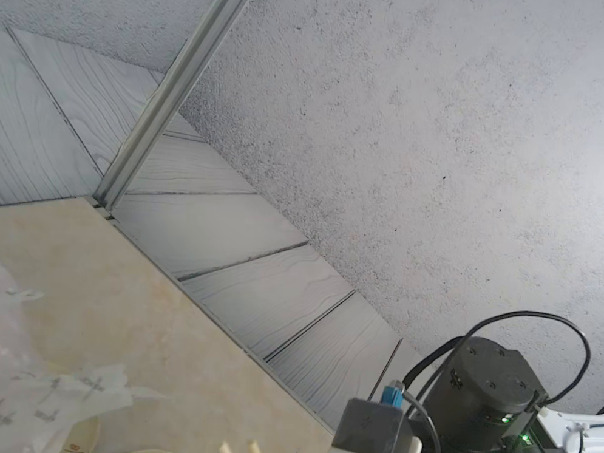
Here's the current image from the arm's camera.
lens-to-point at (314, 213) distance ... 76.3cm
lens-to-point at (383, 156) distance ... 70.3cm
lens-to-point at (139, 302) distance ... 70.5cm
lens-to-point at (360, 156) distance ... 71.6cm
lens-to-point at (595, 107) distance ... 58.0cm
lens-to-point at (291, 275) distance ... 79.9cm
